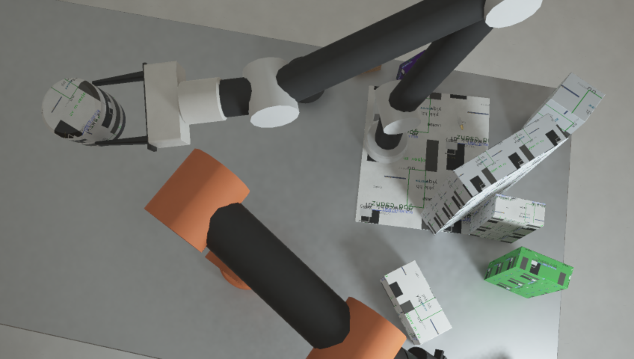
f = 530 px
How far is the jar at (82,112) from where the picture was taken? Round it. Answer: 76 cm.
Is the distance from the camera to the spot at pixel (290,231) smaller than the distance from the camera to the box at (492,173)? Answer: No.
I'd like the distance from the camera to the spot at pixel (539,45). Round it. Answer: 212 cm.
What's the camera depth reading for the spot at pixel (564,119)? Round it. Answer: 102 cm.
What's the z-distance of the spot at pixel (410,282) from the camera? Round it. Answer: 102 cm.
